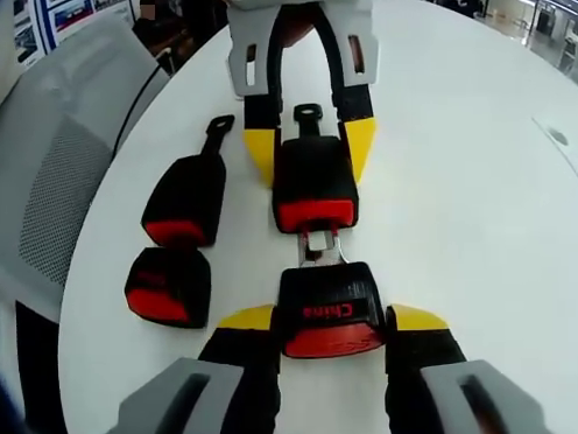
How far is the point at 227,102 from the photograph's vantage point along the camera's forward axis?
28.7 centimetres

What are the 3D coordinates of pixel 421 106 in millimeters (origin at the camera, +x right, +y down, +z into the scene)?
(145, -124, 227)

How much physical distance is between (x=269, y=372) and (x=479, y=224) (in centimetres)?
17.8

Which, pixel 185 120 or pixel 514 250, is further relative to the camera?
pixel 185 120

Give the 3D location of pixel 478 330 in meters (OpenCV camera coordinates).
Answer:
(0.114, 0.074, 0.107)

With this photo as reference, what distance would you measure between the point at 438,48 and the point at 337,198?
425mm

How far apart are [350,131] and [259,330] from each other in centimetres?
12.9

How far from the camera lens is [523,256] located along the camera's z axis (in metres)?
0.125

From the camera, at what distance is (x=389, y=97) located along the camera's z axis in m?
0.239

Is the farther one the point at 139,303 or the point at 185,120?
the point at 185,120

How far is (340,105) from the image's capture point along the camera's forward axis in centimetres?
14.4

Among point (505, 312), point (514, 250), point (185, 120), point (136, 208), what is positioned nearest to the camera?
point (505, 312)

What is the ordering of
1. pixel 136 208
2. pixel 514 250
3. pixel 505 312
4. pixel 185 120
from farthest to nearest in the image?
pixel 185 120, pixel 136 208, pixel 514 250, pixel 505 312

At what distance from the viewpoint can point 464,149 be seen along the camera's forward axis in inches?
7.52

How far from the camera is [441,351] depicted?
0.207ft

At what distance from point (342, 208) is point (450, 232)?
3.43 inches

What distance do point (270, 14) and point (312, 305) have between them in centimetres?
15.8

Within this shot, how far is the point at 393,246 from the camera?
152mm

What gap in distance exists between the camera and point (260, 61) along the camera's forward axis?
0.125m

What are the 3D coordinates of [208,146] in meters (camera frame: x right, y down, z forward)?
(-0.076, -0.063, 0.213)

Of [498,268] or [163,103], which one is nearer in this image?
[498,268]

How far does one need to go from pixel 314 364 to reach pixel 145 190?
0.210 m

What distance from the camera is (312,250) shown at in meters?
0.144
